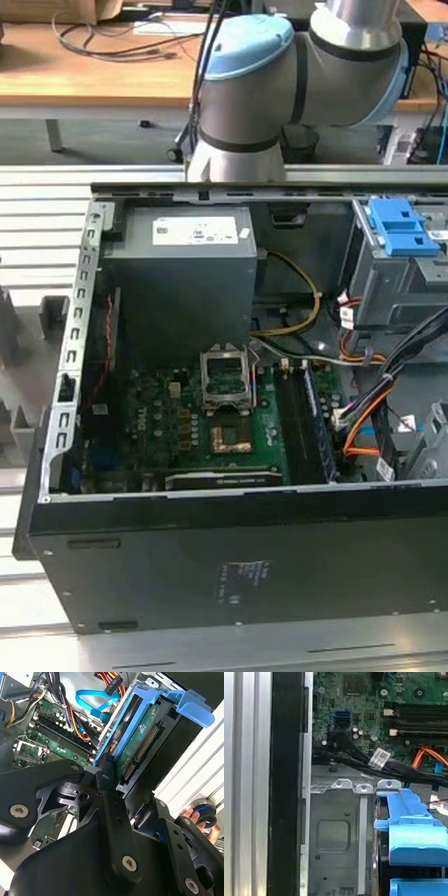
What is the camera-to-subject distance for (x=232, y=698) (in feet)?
1.478

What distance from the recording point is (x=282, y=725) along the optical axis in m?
0.272

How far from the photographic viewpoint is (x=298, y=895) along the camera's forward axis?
11.10 inches

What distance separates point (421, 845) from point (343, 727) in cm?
32.7

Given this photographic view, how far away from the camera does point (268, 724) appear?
45.0 centimetres

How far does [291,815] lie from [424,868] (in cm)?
17.3

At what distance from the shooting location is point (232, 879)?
457 millimetres

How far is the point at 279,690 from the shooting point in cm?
27.1

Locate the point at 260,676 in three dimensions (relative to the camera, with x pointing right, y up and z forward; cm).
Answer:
(-8.2, 11.9, 44.8)

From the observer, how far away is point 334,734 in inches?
15.52

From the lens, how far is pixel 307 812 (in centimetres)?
27.9

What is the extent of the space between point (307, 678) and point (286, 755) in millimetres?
55

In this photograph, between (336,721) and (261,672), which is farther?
(261,672)

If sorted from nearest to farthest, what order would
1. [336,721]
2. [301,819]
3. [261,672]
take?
[301,819] < [336,721] < [261,672]

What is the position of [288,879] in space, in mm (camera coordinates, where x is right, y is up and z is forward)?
(-31, -63, 277)

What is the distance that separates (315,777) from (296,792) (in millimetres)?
162

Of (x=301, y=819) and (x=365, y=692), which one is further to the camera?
(x=365, y=692)

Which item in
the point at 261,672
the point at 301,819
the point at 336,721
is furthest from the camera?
the point at 261,672

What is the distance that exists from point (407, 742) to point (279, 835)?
0.194 meters

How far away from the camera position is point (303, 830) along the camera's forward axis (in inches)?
11.01

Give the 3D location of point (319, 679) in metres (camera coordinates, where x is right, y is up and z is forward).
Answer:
(-0.017, 0.111, 0.425)

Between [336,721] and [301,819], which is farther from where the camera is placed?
[336,721]

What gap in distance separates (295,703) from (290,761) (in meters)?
0.039
